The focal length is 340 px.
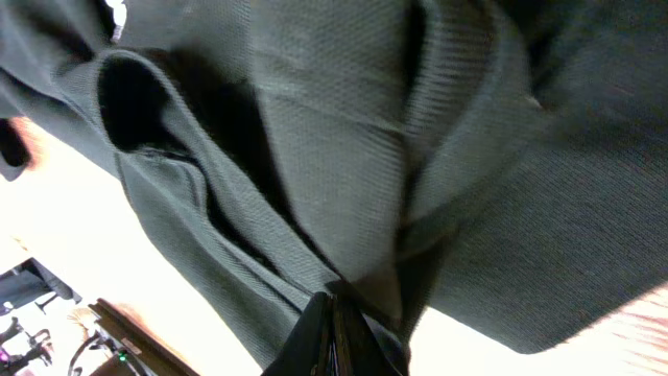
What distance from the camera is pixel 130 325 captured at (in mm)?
493

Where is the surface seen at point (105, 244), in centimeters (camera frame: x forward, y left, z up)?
(39.5, 26.5, -6.9)

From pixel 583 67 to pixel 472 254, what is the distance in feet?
0.203

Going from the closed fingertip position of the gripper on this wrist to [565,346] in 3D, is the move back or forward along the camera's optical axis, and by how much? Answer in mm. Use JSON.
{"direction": "forward", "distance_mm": 25}

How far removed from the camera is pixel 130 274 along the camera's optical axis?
38.9 centimetres

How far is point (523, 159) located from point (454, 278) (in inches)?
1.84

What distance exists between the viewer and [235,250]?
0.369 ft

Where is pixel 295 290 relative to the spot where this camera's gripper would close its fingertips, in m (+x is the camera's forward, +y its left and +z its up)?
(0.012, 0.011, 0.002)

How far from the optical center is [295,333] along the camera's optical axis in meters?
0.069

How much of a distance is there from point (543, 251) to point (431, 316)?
63 mm

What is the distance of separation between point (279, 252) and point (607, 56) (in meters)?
0.097

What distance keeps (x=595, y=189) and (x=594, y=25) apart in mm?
42

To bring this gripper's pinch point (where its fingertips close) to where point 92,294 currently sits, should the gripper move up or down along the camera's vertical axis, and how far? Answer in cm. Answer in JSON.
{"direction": "down", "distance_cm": 14.9}

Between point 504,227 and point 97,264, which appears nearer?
point 504,227

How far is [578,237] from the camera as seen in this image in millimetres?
98

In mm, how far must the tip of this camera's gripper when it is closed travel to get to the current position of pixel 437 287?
47

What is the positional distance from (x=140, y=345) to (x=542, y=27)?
0.551 m

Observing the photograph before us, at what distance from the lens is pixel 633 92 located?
0.079 m

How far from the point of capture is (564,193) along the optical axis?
96 millimetres

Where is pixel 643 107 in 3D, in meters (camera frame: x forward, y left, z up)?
(0.080, -0.074, 0.019)

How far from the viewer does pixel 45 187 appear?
1.424 ft

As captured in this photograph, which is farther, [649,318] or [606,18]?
[649,318]

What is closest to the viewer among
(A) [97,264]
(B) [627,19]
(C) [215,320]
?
(B) [627,19]

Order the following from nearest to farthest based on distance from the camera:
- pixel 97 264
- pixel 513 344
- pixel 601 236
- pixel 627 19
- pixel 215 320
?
1. pixel 627 19
2. pixel 601 236
3. pixel 513 344
4. pixel 215 320
5. pixel 97 264

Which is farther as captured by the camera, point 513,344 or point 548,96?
point 513,344

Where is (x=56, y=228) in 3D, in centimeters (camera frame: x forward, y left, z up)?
(50.2, 41.0, -6.2)

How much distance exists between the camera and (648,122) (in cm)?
8.1
